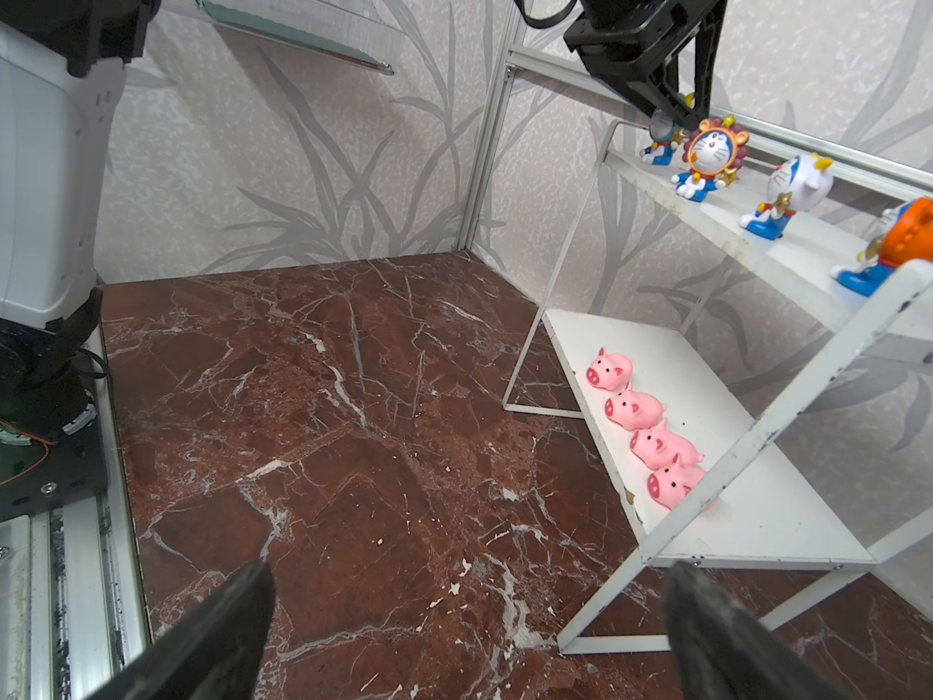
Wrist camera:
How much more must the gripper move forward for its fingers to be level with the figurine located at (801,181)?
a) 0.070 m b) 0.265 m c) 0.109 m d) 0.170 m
d

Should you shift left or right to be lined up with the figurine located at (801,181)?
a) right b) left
a

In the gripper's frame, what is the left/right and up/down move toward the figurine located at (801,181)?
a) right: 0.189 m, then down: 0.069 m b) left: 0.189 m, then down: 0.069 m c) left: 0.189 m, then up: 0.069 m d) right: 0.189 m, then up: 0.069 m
d

